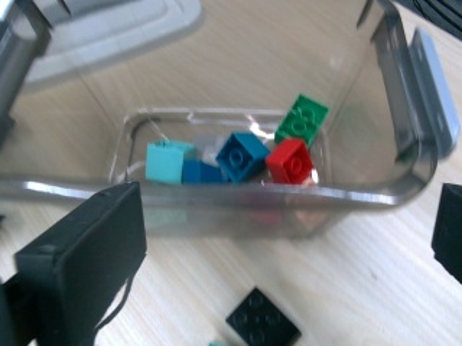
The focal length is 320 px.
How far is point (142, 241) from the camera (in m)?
0.09
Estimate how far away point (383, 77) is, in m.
0.19
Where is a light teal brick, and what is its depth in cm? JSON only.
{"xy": [165, 160], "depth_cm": 25.7}
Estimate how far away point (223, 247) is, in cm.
25.6
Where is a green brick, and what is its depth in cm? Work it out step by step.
Position in the image: (302, 117)
Opposite edges: (284, 116), (316, 132)
Apparent size = sqrt((316 - 284)**2 + (132 - 116)**2) = 36 px
Actual size ~ 3.3 cm
Depth = focal length * actual size / apparent size = 320 * 3.3 / 36 = 29.3 cm
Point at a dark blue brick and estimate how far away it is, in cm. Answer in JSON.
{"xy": [243, 154], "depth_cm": 26.5}
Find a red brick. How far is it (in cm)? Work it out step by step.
Position in the image: (289, 160)
Opposite edges: (266, 160), (311, 160)
Apparent size = 311 - 266 = 45 px
Actual size ~ 3.9 cm
Depth = focal length * actual size / apparent size = 320 * 3.9 / 45 = 27.7 cm
